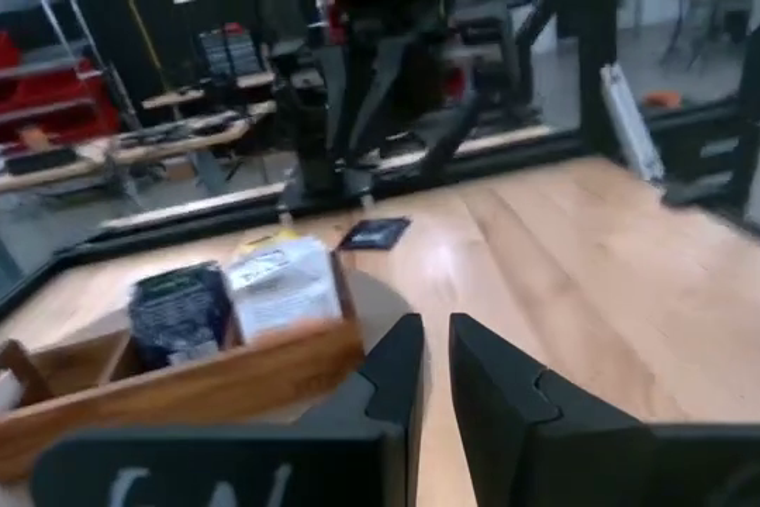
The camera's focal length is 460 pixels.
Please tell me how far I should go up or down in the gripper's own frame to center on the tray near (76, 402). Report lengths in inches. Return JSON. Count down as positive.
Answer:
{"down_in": 4.5}
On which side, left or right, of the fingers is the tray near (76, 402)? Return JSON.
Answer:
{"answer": "left"}
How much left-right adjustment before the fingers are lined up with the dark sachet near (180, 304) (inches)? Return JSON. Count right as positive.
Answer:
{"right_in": -6.2}
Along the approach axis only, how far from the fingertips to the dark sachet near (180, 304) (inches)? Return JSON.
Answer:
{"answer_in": 7.3}
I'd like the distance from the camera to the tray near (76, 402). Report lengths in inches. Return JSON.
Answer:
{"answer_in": 10.4}
